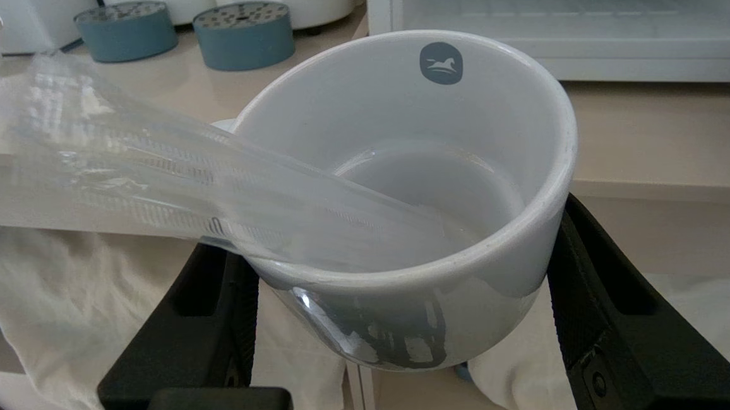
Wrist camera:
nearer item, the point at (230,65) vs the point at (353,129) - the point at (353,129)
farthest of the point at (21,35) and the point at (80,367) - the point at (80,367)
the point at (705,321) depth from viewpoint - 0.503 m
depth at the point at (132,22) - 0.530 m
the point at (87,304) distance to camera - 0.717 m
